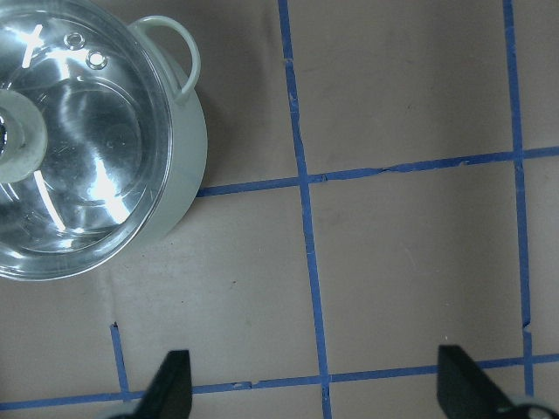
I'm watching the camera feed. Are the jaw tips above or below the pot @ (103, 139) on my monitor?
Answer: Below
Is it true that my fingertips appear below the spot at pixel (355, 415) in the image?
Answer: No
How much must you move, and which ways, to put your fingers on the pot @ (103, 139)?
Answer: Left by 7.7 in, then up by 4.0 in, then forward by 10.6 in
